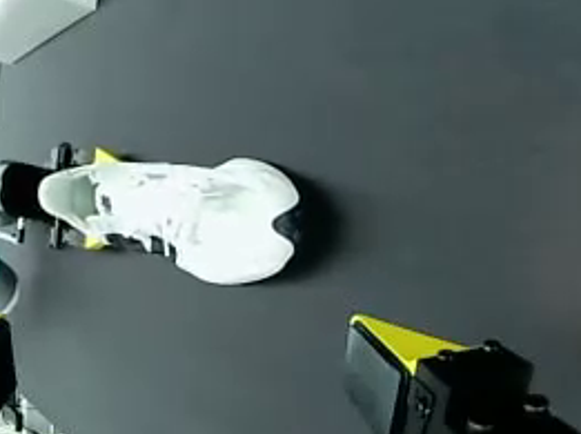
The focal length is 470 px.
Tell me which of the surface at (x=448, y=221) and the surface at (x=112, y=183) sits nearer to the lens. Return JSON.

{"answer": "surface at (x=448, y=221)"}

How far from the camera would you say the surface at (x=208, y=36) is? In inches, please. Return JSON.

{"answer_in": 18.4}

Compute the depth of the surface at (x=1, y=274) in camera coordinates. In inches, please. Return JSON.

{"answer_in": 23.9}

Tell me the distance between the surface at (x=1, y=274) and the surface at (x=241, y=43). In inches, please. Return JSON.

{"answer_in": 19.7}

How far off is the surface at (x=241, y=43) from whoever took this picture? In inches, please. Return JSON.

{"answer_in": 17.3}

